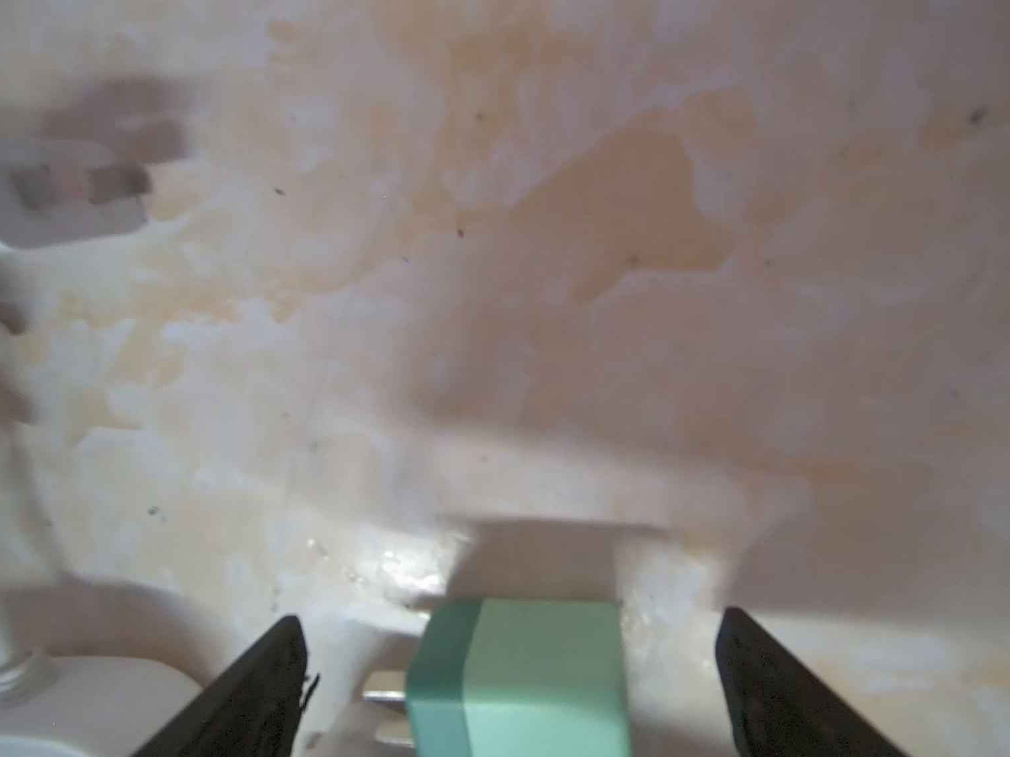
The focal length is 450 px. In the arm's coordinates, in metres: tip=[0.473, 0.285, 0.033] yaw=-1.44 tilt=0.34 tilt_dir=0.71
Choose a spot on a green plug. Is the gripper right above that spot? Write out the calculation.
Green plug: at (523, 690)
Going straight down, the gripper lands at: (507, 622)
Offset right in the image ≈ 0.005 m
Offset up in the image ≈ -0.007 m
Image right, in the arm's axes = (cos(yaw), sin(yaw)) = (cos(-1.44), sin(-1.44)) = (0.130, -0.991)
Image up, in the arm's axes = (-sin(yaw), cos(yaw)) = (0.991, 0.130)
Move = offset right × image right + offset up × image up = 0.005 × (0.130, -0.991) + (-0.007) × (0.991, 0.130) = (-0.006, -0.006) m
New position = tip + move = (0.473, 0.285) + (-0.006, -0.006) = (0.467, 0.279) m
Length of the move = √((-0.006)² + (-0.006)²) = 0.008 m
Lined up (within 0.02 m)? 0.008 < 0.02, so yes
